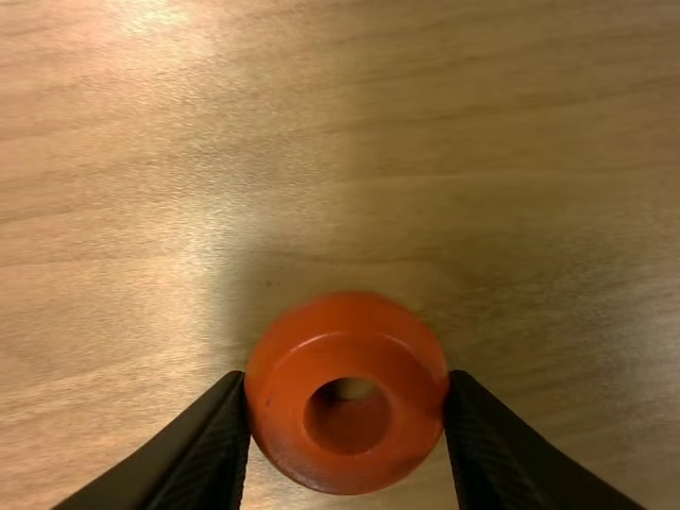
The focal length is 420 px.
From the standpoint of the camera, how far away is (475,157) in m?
0.089

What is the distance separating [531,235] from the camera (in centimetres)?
9.4

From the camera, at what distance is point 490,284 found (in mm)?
96

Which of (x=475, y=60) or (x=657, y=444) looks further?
(x=657, y=444)

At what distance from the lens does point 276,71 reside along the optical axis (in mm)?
84

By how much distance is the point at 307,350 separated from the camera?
0.082 metres

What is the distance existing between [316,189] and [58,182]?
55 mm

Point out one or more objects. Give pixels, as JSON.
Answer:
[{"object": "orange ring", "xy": [281, 425]}]

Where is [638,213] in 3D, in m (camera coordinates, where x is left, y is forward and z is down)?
(-0.067, 0.093, -0.009)

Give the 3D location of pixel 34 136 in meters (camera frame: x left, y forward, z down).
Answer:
(0.064, 0.085, -0.024)

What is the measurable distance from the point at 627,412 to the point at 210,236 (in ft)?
0.367

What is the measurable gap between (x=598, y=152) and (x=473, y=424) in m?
0.064

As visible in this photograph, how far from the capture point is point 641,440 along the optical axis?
0.107 metres

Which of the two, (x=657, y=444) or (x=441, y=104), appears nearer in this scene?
(x=441, y=104)

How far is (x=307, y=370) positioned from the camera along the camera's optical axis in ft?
0.273

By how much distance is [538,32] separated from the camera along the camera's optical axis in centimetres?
8.4

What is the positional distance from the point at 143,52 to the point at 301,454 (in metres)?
0.088
